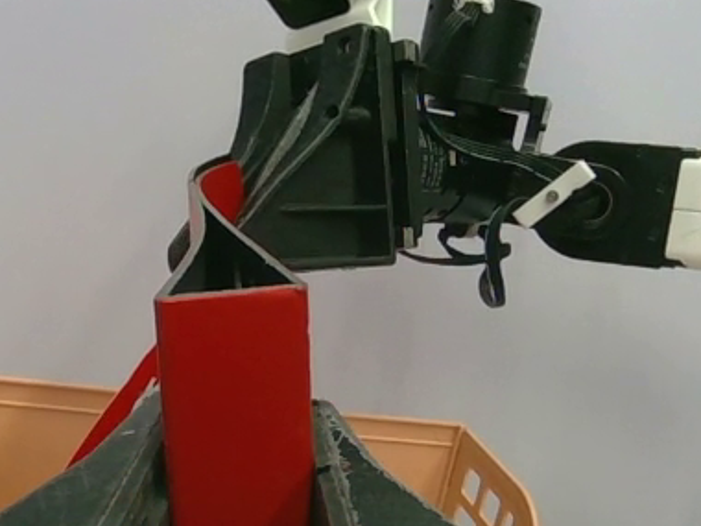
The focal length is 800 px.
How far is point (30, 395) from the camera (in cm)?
35.2
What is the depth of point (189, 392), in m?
0.10
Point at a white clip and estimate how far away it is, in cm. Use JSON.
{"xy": [576, 178], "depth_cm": 37.3}
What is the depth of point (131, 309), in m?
0.63
